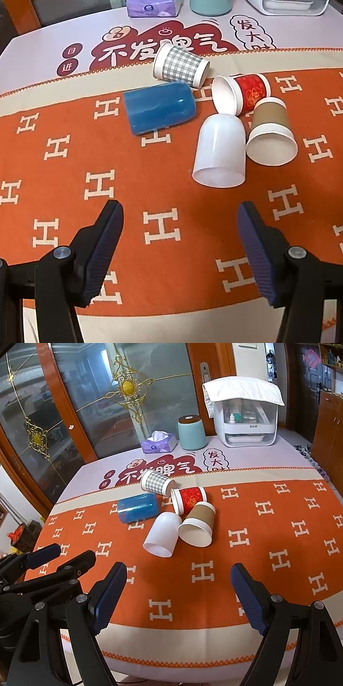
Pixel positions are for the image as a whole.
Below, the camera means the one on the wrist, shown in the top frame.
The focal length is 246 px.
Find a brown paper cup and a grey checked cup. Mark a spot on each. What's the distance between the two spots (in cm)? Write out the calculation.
Brown paper cup: at (271, 134), depth ≈ 32.3 cm
Grey checked cup: at (180, 66), depth ≈ 40.8 cm
Gap in the image plane ≈ 17.3 cm
Depth gap = 40.8 − 32.3 = 8.5 cm
Total distance = √(gap in the image plane² + depth gap²) = √(17.3² + 8.5²) = 19.3 cm
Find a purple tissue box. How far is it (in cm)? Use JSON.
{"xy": [153, 2], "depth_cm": 57.7}
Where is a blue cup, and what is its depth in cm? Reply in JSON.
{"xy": [158, 106], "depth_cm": 36.0}
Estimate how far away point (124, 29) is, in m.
0.591
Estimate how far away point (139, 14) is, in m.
0.609
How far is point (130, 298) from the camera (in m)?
0.259
